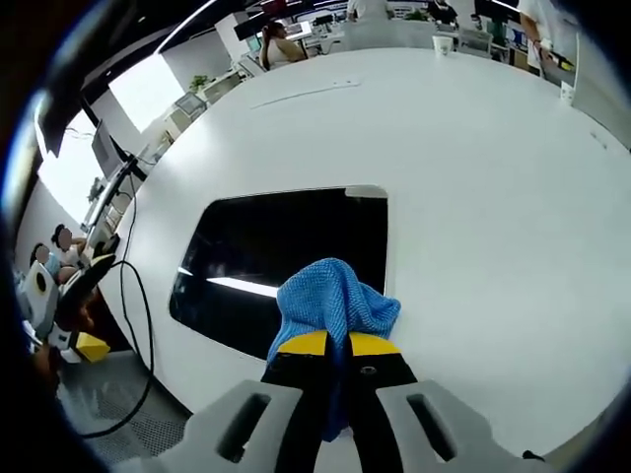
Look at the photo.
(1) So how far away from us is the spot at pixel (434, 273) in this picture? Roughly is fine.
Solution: Looks like 5 in.
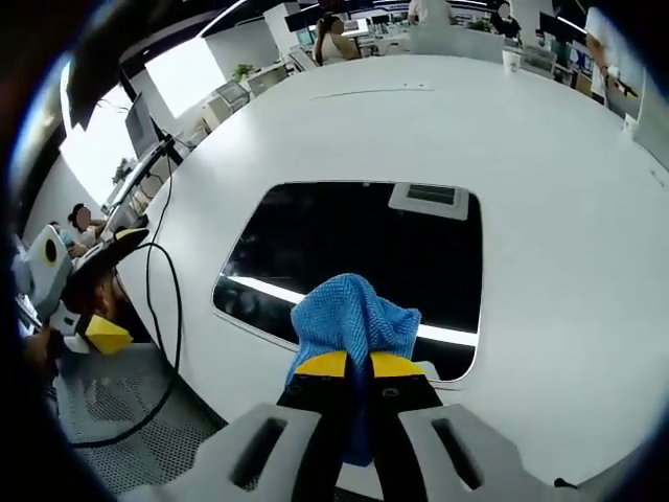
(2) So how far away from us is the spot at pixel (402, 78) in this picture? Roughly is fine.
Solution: Looks like 16 in.
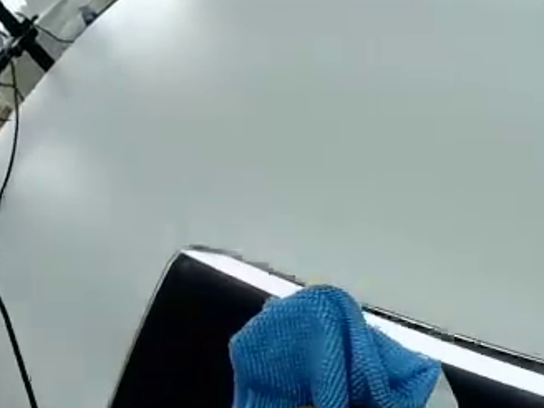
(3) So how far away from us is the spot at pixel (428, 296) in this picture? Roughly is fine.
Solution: Looks like 5 in.
